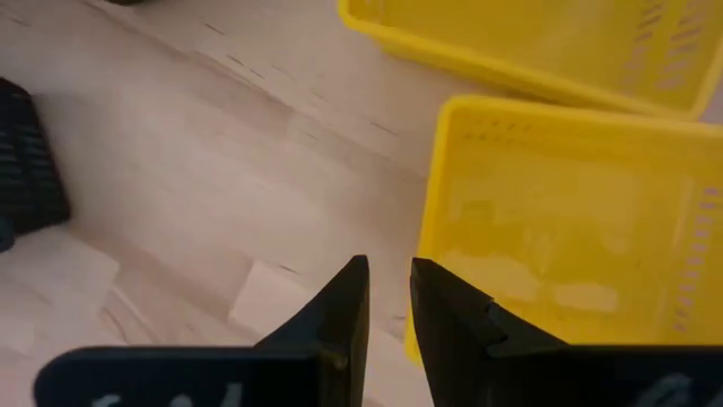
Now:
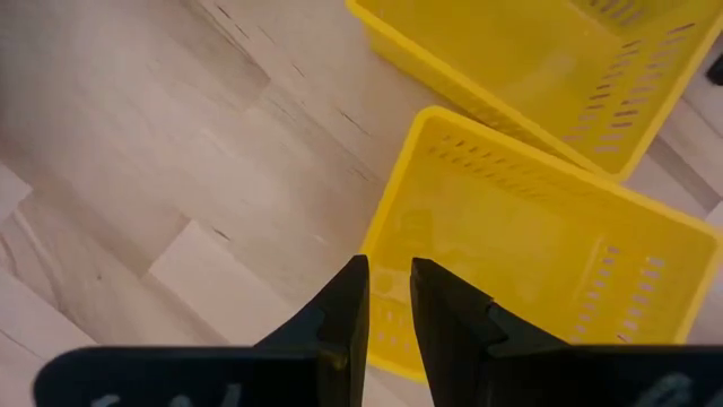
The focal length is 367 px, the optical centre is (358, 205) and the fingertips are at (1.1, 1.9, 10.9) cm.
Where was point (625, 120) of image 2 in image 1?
[687, 42]
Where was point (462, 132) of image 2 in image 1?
[493, 112]
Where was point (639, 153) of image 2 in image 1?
[714, 76]
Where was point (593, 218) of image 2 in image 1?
[674, 161]
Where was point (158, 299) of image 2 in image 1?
[244, 339]
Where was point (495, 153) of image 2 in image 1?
[534, 124]
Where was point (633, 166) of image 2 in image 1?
[708, 95]
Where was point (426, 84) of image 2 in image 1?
[453, 69]
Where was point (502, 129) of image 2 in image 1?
[539, 96]
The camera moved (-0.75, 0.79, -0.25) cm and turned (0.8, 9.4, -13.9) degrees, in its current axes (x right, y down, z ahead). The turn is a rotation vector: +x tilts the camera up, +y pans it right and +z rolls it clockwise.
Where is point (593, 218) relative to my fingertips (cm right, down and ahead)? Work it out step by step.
In image 1: (674, 161)
Lens distortion: small
With the camera's turn undone = (674, 161) rotated by (-0.8, -9.4, 13.9) degrees = (582, 232)
Shift in y = 232 - 218 = 14 px
Pixels from centre = 232 - 205 = 27 px
Depth = (focal length * move down - pixels from centre * move ahead) / shift = (367 * 0.79 - 27 * (-0.25)) / 14 = (289.93 - (-6.75)) / 14 = 296.68 / 14 = 21.2 cm
Right of the camera ~ 13.8 cm
Down from the camera ~ 0.8 cm
From the fingertips = (right, down, depth) - fingertips = (13.8, 0.8, 21.2) - (1.1, 1.9, 10.9) = (12.7, -1.1, 10.3) cm
Between the fingers? no
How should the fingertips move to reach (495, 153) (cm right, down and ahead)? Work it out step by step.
In image 1: (534, 124)
Lens distortion: small, but the parallax is too slight for a reliable depth
Estimated depth ~ 16.9 cm
Right of the camera = (x - centre x) * depth / focal length = (495 - 358) * 16.9 / 367 = 6.3 cm
Down from the camera = (y - centre y) * depth / focal length = (153 - 205) * 16.9 / 367 = -2.4 cm
From the fingertips = (right, down, depth) - fingertips = (6.3, -2.4, 16.9) - (1.1, 1.9, 10.9) = (5.2, -4.3, 6.0) cm
Between the fingers? no
